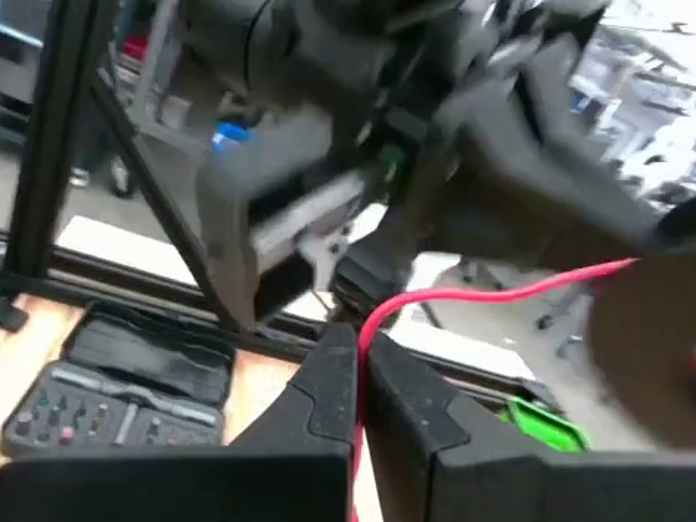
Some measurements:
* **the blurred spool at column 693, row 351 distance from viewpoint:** 5.4 inches
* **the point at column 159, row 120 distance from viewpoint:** 90.7 inches
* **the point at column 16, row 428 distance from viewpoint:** 12.6 inches
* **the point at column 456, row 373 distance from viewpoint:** 27.3 inches
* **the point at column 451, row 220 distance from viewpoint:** 6.6 inches
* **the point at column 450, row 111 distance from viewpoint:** 5.5 inches
